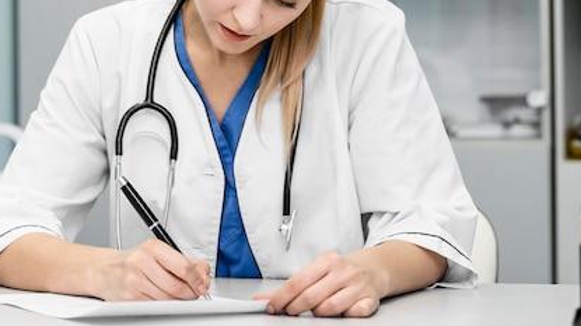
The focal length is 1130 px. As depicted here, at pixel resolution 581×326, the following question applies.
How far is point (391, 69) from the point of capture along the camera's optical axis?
4.60 ft

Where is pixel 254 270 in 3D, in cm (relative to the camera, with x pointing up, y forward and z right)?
(-13, 142, -5)

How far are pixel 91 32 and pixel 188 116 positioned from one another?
17 centimetres

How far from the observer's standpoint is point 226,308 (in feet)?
3.51

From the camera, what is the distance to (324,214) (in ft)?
4.70

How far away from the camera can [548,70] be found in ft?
8.46

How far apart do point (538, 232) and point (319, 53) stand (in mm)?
1306

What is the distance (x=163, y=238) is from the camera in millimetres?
1305

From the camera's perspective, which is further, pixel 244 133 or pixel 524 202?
pixel 524 202

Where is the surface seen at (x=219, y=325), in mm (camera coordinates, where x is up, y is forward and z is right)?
(-148, 1034, -65)

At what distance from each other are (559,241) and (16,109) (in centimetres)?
141

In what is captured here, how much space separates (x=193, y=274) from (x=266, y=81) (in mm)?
384

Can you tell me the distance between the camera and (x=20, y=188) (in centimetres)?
135

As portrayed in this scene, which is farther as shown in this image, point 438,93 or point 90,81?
point 438,93

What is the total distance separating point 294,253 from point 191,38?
0.31m

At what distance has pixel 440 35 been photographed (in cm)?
283

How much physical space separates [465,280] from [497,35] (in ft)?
5.25

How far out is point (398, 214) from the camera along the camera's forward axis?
1344 millimetres

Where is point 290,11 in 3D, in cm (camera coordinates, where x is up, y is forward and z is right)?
(17, 127, 0)

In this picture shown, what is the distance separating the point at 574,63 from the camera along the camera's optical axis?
9.14 feet
